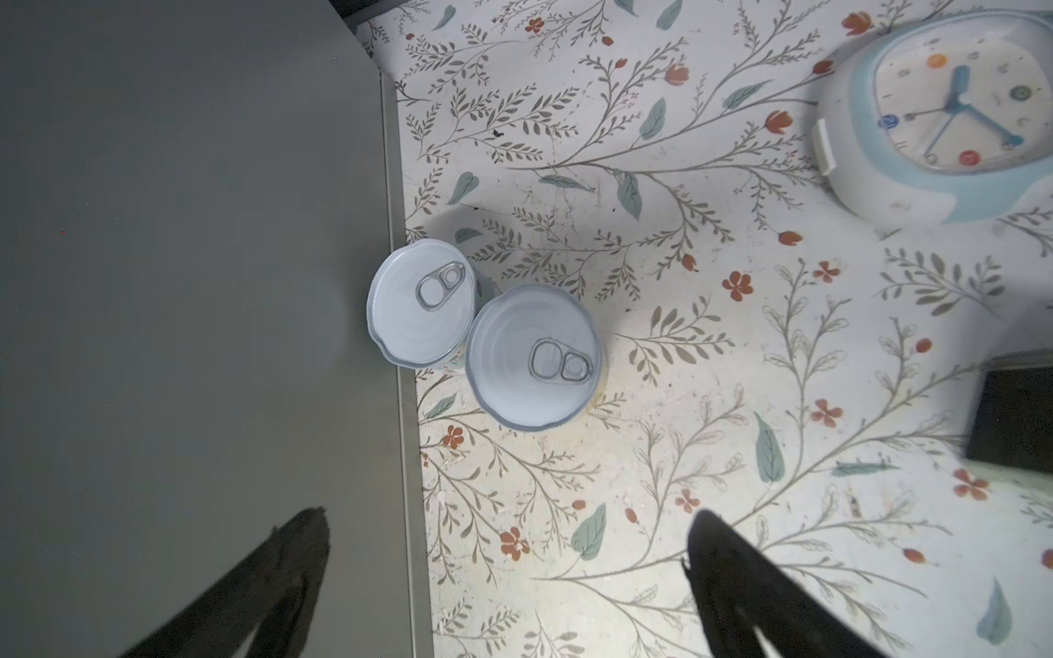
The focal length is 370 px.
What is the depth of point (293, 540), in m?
0.079
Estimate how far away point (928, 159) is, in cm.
18.5
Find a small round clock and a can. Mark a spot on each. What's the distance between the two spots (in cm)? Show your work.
Small round clock: at (934, 126), depth ≈ 18.8 cm
Can: at (535, 346), depth ≈ 19.7 cm
Difference across the image ≈ 22.8 cm
Depth difference = 19.7 - 18.8 = 0.9 cm
Straight-line distance = √(difference across the image² + depth difference²) = √(22.8² + 0.9²) = 22.8 cm
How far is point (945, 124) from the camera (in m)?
0.187
